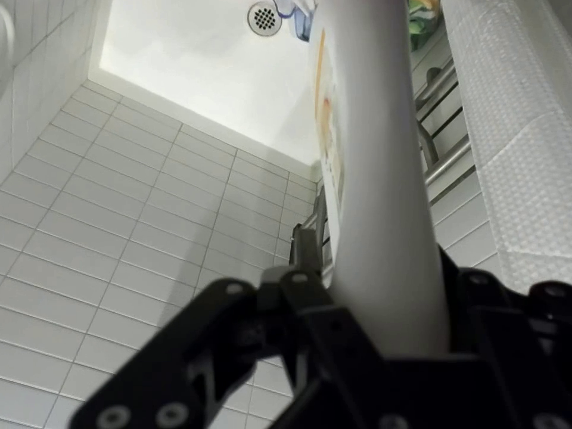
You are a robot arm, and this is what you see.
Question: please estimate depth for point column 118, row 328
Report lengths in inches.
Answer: 45.1 inches

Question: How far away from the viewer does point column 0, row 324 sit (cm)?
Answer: 102.8 centimetres

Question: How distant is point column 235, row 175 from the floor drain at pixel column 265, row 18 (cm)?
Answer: 57.5 centimetres

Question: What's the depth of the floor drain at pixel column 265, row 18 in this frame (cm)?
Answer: 148.7 centimetres

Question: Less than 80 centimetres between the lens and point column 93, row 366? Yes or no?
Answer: no

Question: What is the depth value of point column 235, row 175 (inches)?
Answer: 67.4 inches

